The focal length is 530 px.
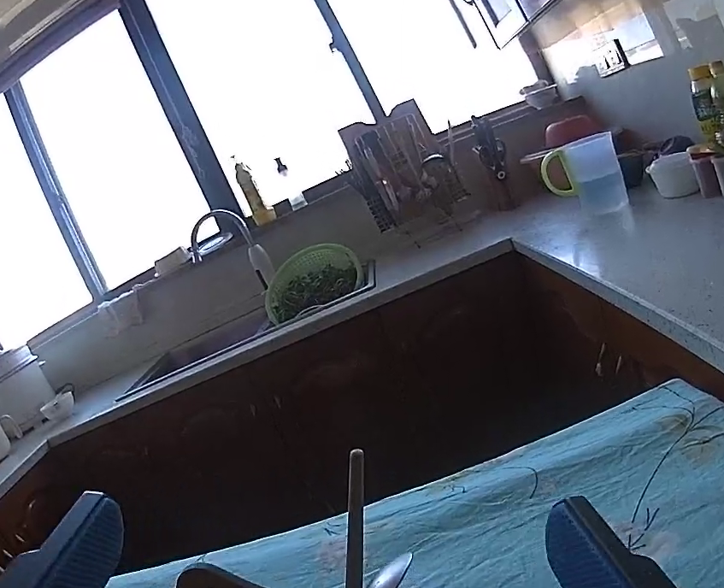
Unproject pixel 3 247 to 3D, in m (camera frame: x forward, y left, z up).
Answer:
(1.957, 1.589, 0.248)

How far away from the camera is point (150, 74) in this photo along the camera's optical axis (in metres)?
1.815

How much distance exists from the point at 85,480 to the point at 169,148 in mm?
1255

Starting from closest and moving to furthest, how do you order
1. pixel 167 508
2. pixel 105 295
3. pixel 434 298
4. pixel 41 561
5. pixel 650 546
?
pixel 41 561 < pixel 650 546 < pixel 434 298 < pixel 167 508 < pixel 105 295

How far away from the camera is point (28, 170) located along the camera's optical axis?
6.202ft

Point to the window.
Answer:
(250, 103)

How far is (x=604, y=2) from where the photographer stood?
1095 mm

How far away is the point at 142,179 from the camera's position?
6.301 feet

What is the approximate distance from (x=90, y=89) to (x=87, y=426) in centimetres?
137.5

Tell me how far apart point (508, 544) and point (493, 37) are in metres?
1.429

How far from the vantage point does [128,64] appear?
1.820 m

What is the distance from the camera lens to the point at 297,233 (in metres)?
1.746

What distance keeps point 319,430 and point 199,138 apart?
120.2 cm

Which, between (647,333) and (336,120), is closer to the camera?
(647,333)

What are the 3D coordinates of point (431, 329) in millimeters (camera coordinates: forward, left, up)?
(1255, -166, -84)

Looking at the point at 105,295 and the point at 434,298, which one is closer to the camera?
the point at 434,298

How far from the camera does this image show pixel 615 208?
3.379 feet

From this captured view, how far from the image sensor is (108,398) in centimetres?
147.2
